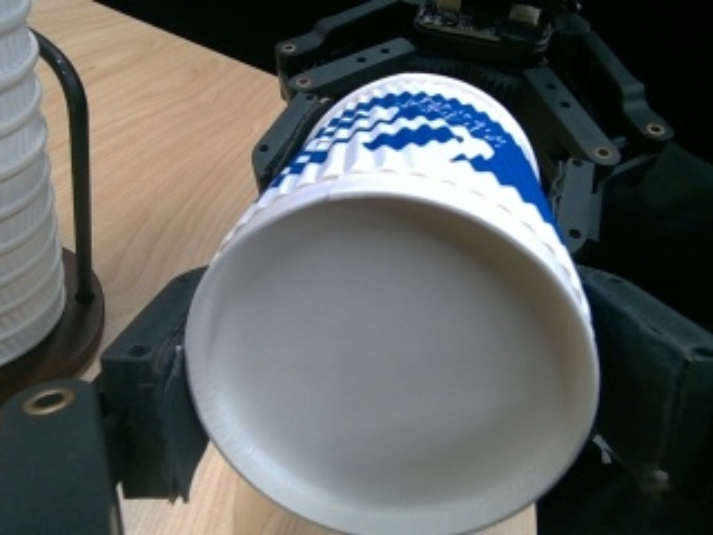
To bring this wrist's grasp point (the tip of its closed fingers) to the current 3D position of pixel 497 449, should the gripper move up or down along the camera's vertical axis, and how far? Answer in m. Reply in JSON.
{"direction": "down", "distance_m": 0.020}

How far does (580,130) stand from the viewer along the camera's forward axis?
150 mm

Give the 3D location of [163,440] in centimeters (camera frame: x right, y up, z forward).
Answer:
(-2.8, -2.5, 6.9)

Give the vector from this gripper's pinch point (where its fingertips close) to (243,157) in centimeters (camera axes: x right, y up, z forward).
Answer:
(-9.9, 9.9, 28.2)

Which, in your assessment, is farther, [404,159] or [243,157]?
[243,157]

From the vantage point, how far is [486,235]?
0.06 meters

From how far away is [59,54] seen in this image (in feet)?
0.54

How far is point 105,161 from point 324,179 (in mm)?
326

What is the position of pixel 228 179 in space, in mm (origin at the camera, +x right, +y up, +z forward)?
(-98, 67, 367)

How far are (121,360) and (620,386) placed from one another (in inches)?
2.99

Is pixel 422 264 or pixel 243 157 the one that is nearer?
pixel 422 264

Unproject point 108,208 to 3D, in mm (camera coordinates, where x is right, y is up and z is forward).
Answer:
(-159, 38, 303)

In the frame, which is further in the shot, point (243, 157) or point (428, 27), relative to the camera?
point (243, 157)

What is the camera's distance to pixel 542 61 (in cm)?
16.9

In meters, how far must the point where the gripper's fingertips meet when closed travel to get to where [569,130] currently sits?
0.09

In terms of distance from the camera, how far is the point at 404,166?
67mm

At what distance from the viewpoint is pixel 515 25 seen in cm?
16.6

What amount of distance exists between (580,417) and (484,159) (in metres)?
0.04

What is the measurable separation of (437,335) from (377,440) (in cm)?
2.0

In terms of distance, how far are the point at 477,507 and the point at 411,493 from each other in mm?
11

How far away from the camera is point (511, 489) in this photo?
0.07 meters

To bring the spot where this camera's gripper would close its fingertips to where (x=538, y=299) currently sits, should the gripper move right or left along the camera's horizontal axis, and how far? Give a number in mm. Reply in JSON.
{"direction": "right", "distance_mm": 19}

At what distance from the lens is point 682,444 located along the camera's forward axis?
68 mm

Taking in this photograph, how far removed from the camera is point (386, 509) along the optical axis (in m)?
0.08

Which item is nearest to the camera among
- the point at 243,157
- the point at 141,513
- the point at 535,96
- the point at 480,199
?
the point at 480,199

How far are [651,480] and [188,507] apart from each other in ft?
0.58

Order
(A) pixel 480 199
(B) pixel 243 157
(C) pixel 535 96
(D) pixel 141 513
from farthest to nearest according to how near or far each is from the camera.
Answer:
1. (B) pixel 243 157
2. (D) pixel 141 513
3. (C) pixel 535 96
4. (A) pixel 480 199
